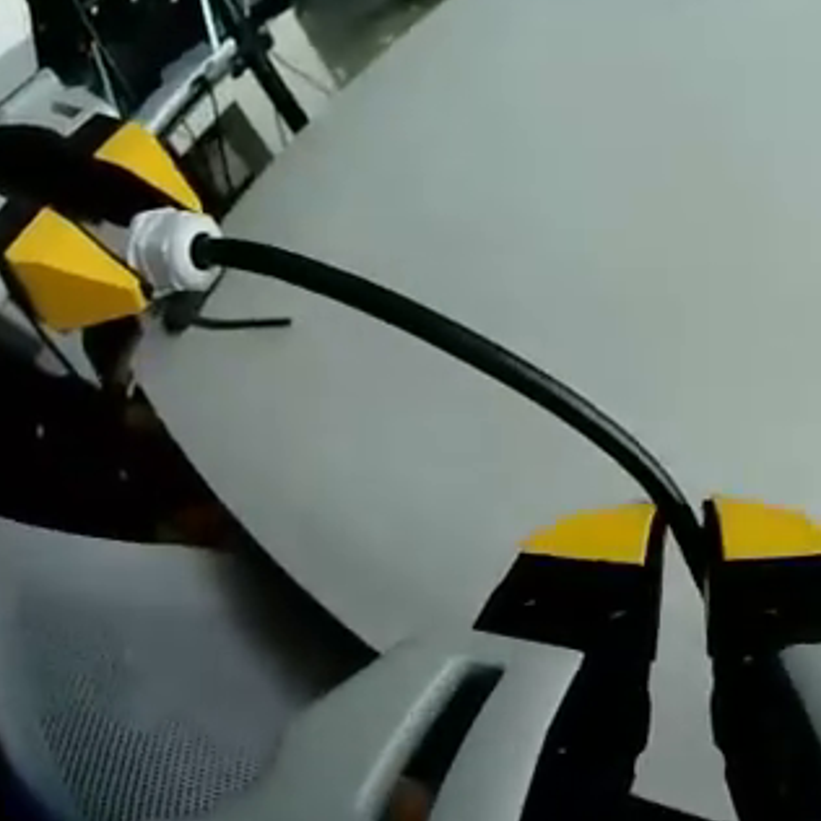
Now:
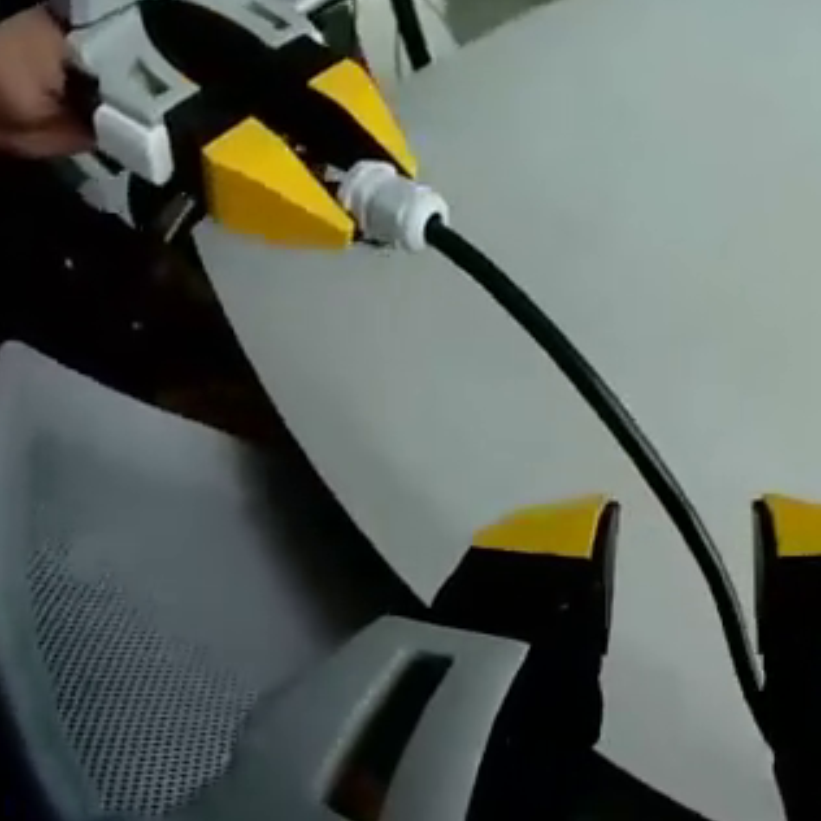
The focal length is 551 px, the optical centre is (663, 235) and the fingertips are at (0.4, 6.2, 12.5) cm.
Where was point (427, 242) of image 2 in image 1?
[211, 265]
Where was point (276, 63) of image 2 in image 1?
[70, 149]
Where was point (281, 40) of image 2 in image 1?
[74, 126]
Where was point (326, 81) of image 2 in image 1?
[109, 148]
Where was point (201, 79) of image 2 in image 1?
[7, 190]
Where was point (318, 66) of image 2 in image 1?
[103, 137]
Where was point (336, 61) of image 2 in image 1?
[120, 127]
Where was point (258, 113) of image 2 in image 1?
[51, 201]
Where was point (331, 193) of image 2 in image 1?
[116, 256]
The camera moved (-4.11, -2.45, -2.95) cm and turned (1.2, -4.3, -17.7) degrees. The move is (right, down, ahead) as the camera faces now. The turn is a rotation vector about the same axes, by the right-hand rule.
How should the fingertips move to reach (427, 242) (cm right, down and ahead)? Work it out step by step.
Match in image 1: (211, 265)
Lens distortion: too large to triangulate
Depth by eye ~ 13.4 cm
Right of the camera ~ -6.1 cm
Down from the camera ~ 0.2 cm
Offset = (right, down, depth) - fingertips = (-6.1, 0.2, 13.4) - (0.4, 6.2, 12.5) = (-6.5, -6.0, 0.9) cm
If I closed now, would that point be between the fingertips? no
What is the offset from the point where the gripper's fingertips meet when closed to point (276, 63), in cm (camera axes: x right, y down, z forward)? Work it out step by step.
Match in image 1: (70, 149)
Lens distortion: too large to triangulate
Depth by eye ~ 13.8 cm
Right of the camera ~ -12.4 cm
Down from the camera ~ -5.5 cm
Offset = (right, down, depth) - fingertips = (-12.4, -5.5, 13.8) - (0.4, 6.2, 12.5) = (-12.8, -11.7, 1.3) cm
If I closed now, would that point be between the fingertips? no
